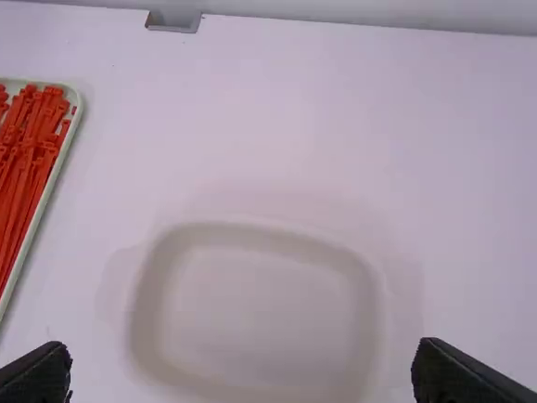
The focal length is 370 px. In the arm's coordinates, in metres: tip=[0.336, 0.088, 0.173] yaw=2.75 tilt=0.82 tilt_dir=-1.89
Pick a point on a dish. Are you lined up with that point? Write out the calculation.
Dish: pixel (254, 311)
Going straight down, the gripper lands at: (266, 365)
Gap right in the picture ≈ -0.008 m
Gap up in the picture ≈ 0.041 m
Picture right, in the arm's axes = (cos(yaw), sin(yaw)) = (cos(2.75), sin(2.75)) = (-0.924, 0.382)
Picture up, in the arm's axes = (-sin(yaw), cos(yaw)) = (-0.382, -0.924)
Move = gap right · picture right + gap up · picture up = -0.008 · (-0.924, 0.382) + 0.041 · (-0.382, -0.924) = (-0.008, -0.041) m
Target = tip + move = (0.336, 0.088) + (-0.008, -0.041) = (0.328, 0.047) m
Distance to move = √((-0.008)² + (-0.041)²) = 0.042 m
Lined up (within 0.02 m)? 0.042 ≥ 0.02, so no
